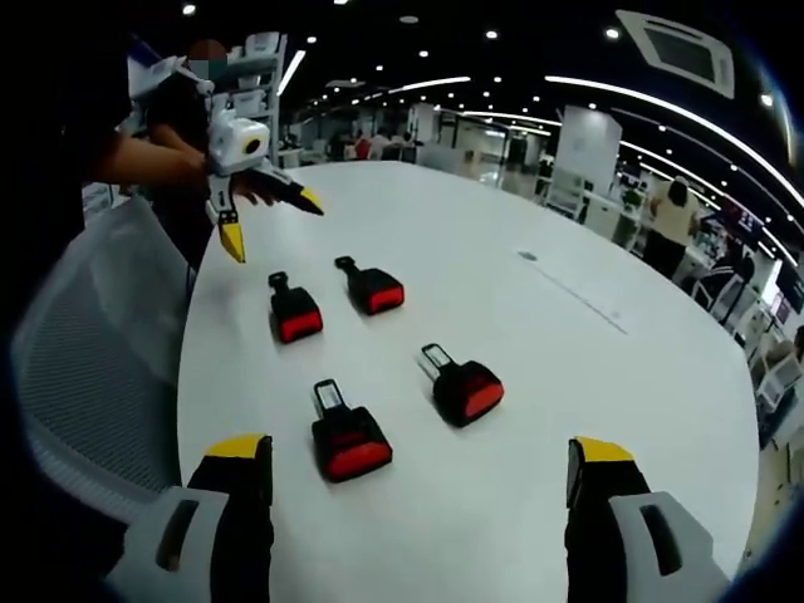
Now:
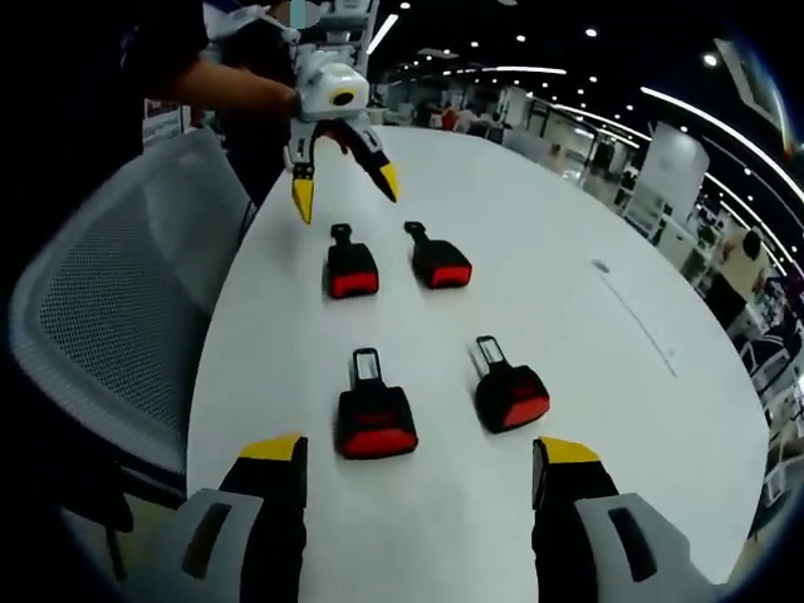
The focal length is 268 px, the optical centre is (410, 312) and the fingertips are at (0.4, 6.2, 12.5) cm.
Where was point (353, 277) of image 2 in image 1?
[298, 319]
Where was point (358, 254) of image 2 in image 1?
[298, 297]
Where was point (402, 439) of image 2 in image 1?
[378, 451]
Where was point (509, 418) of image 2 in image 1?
[469, 411]
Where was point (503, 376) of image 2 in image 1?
[453, 375]
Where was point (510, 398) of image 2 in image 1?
[465, 393]
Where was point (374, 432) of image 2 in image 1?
[350, 451]
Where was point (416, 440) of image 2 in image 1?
[390, 450]
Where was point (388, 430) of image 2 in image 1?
[363, 446]
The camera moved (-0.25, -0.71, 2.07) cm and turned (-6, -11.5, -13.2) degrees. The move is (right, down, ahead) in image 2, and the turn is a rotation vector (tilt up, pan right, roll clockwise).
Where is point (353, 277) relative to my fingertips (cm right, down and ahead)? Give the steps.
In image 1: (298, 319)
Lens distortion: small
Corrected for the turn = (298, 319) rotated by (6, 11.5, 13.2) degrees = (360, 273)
Shift in x = 360 - 353 = 7 px, too small to triangulate
Depth by eye ≈ 25.2 cm
Right of the camera ≈ -5.5 cm
Down from the camera ≈ -3.4 cm
Offset = (right, down, depth) - fingertips = (-5.5, -3.4, 25.2) - (0.4, 6.2, 12.5) = (-5.9, -9.6, 12.7) cm
Between the fingers? no
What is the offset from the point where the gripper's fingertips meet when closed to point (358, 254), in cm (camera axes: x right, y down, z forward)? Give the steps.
In image 1: (298, 297)
Lens distortion: small
Corrected for the turn = (298, 297) rotated by (6, 11.5, 13.2) degrees = (365, 252)
Shift in x = 365 - 358 = 7 px, too small to triangulate
Depth by eye ≈ 27.6 cm
Right of the camera ≈ -5.6 cm
Down from the camera ≈ -6.2 cm
Offset = (right, down, depth) - fingertips = (-5.6, -6.2, 27.6) - (0.4, 6.2, 12.5) = (-6.0, -12.4, 15.1) cm
Between the fingers? no
